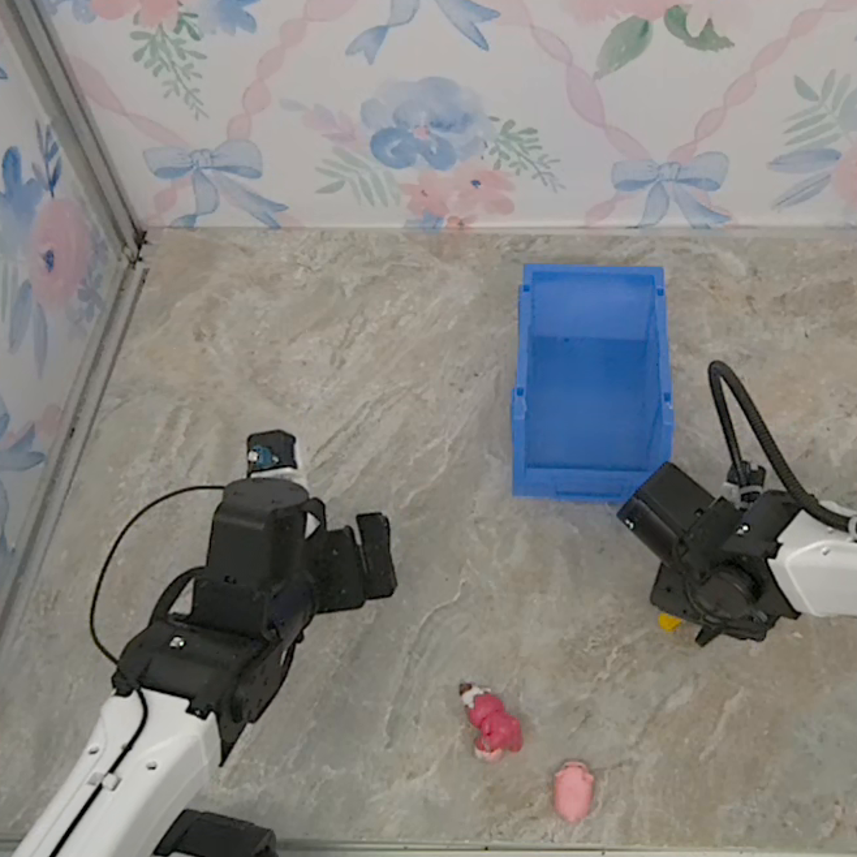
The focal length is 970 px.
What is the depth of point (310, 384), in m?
1.087
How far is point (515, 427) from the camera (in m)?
0.941
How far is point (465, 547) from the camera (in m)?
0.961
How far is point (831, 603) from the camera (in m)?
0.628
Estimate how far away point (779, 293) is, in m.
1.169
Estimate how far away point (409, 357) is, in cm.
110.6
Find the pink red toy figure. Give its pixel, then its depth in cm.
(496, 732), 81.9 cm
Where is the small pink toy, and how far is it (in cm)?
(575, 788), 80.5 cm
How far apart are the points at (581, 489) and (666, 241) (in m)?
0.392
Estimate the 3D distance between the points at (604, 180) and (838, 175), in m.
0.287
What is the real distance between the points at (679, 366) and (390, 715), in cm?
48.4
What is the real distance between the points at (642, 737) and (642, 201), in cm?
64.4
